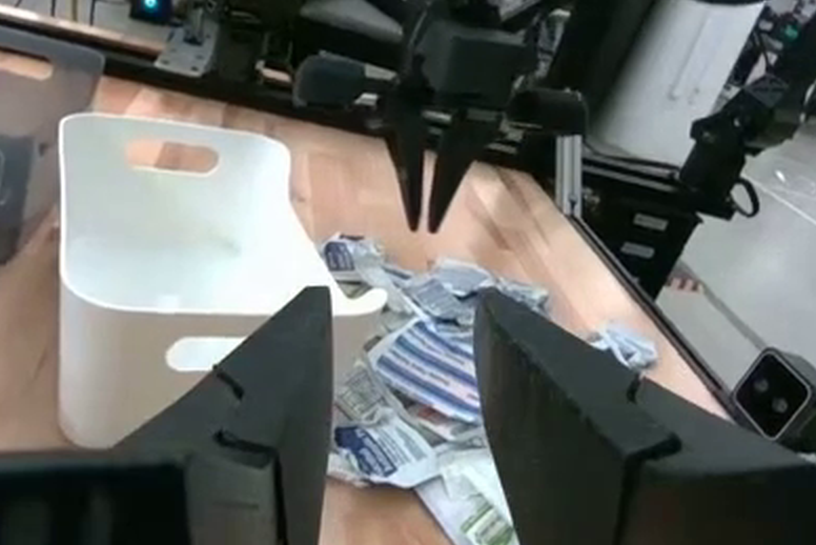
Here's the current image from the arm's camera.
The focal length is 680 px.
Query: Find: distance between gripper tips and the white dish at (177,266).
A. 66 cm
B. 18 cm
C. 34 cm
D. 9 cm
Result: C
